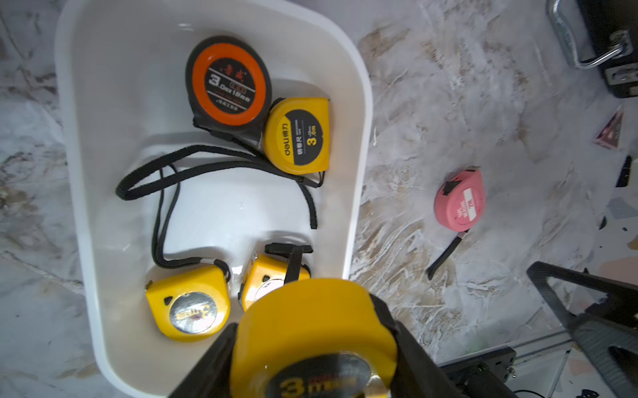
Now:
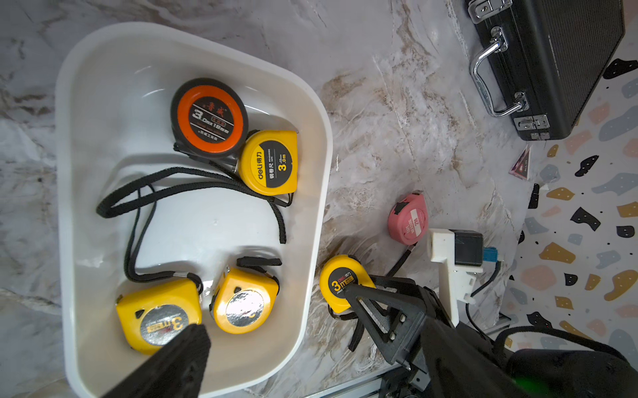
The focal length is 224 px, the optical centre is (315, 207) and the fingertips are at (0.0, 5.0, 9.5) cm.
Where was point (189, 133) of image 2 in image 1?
[207, 103]
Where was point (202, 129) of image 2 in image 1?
[221, 98]
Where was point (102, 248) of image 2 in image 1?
[128, 232]
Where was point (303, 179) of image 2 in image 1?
[336, 154]
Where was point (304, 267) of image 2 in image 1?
[339, 255]
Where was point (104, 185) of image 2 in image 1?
[125, 166]
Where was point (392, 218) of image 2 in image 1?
[440, 200]
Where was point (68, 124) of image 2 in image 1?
[71, 95]
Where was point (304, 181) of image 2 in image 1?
[337, 157]
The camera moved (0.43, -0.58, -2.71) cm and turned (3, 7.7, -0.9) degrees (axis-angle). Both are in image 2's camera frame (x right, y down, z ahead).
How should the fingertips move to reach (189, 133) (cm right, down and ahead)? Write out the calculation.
Same point in image 1: (207, 103)
Lens distortion: small
With the camera's turn undone = (207, 103) rotated by (-3, -7.7, 0.9) degrees = (172, 108)
Shift in y = 108 − 133 = -25 px
Pixels from centre = 108 − 207 = -99 px
Depth = (focal length × move down − pixels from centre × move ahead) ÷ shift = (224 × (-0.58) − (-99) × (-2.71)) ÷ (-25) = (-129.92 − 268.29) ÷ (-25) = -398.21 ÷ (-25) = 15.9 cm
Right of the camera ≈ -8.9 cm
Down from the camera ≈ -4.9 cm
Offset = (right, down, depth) − fingertips = (-8.9, -4.9, 15.9) − (0.0, 5.0, 9.5) = (-8.9, -9.9, 6.4) cm
Would the fingertips close on that exact spot? no
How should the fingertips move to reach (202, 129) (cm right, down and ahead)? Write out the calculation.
Same point in image 1: (221, 98)
Lens distortion: small
With the camera's turn undone = (221, 98) rotated by (-3, -7.7, 0.9) degrees = (188, 104)
Shift in y = 104 − 129 = -25 px
Pixels from centre = 104 − 207 = -103 px
Depth = (focal length × move down − pixels from centre × move ahead) ÷ shift = (224 × (-0.58) − (-103) × (-2.71)) ÷ (-25) = (-129.92 − 279.13) ÷ (-25) = -409.05 ÷ (-25) = 16.4 cm
Right of the camera ≈ -8.2 cm
Down from the camera ≈ -5.3 cm
Offset = (right, down, depth) − fingertips = (-8.2, -5.3, 16.4) − (0.0, 5.0, 9.5) = (-8.2, -10.3, 6.9) cm
Would the fingertips close on that exact spot? no
